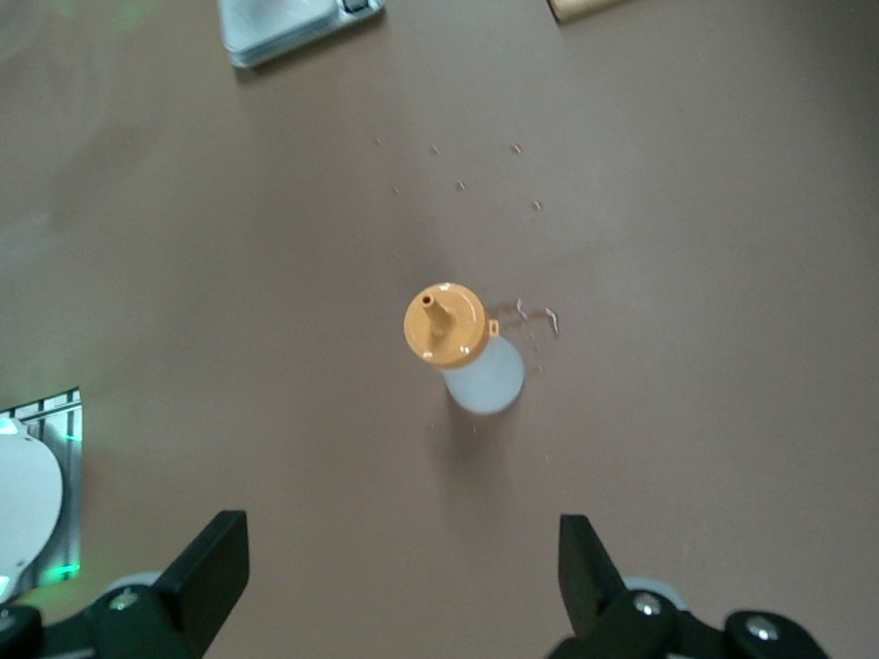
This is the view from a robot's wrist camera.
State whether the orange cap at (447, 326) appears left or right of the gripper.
right
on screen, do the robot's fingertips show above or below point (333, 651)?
above
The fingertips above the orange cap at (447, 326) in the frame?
no
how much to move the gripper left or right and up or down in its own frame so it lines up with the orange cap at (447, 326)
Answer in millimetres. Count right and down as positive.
[15, -44]
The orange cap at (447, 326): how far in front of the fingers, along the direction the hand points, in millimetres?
173
